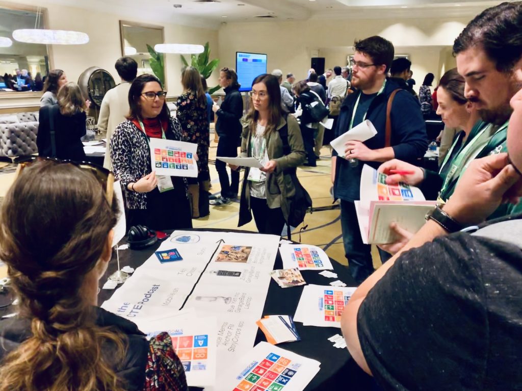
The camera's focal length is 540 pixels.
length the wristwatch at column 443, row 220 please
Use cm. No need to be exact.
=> About 6 centimeters
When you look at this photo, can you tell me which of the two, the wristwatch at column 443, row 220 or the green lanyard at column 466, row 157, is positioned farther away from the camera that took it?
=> The green lanyard
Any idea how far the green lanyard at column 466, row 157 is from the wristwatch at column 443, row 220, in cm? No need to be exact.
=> About 42 centimeters
